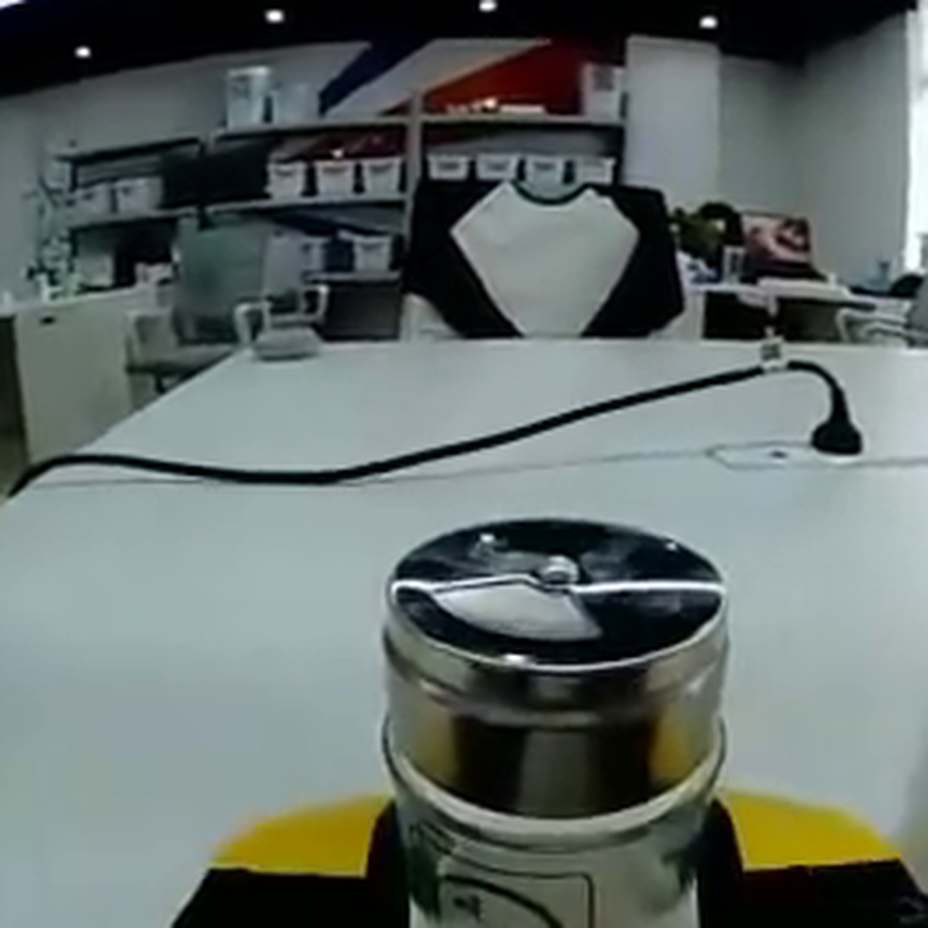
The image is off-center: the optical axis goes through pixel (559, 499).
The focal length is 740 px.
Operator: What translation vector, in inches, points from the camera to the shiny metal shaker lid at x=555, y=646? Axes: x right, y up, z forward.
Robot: (0.0, -0.7, 3.0)
